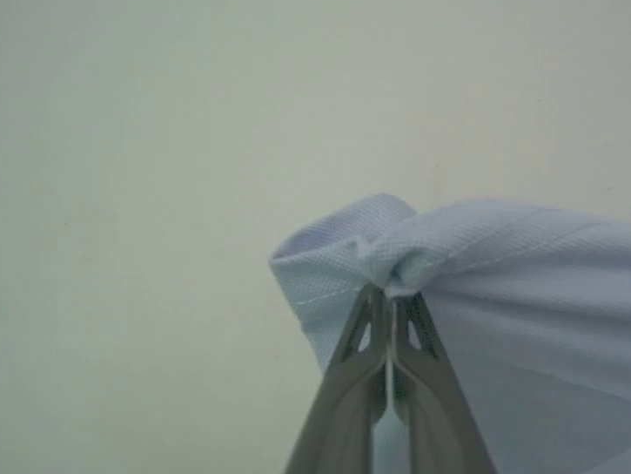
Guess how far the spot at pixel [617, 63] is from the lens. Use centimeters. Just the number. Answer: 32
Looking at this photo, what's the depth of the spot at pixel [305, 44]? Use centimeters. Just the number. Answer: 32
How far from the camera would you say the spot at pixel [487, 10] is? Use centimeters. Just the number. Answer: 32
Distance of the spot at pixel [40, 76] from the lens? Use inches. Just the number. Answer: 12
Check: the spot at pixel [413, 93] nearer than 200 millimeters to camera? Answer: No
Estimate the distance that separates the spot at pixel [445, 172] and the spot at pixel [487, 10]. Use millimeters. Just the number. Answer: 176
